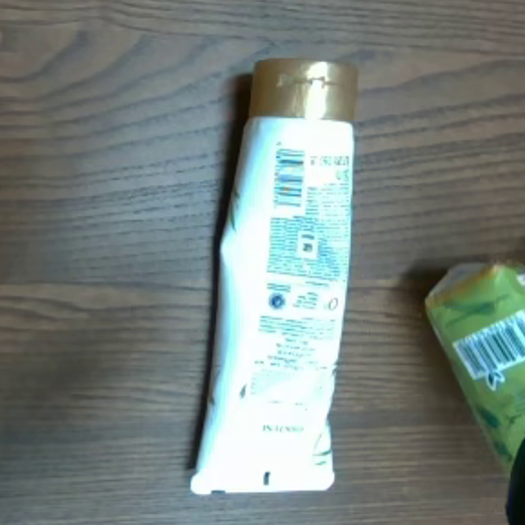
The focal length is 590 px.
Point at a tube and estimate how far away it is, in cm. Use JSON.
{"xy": [264, 455], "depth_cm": 28.6}
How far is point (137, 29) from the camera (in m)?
0.281
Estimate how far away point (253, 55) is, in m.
0.291
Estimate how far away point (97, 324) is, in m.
0.289
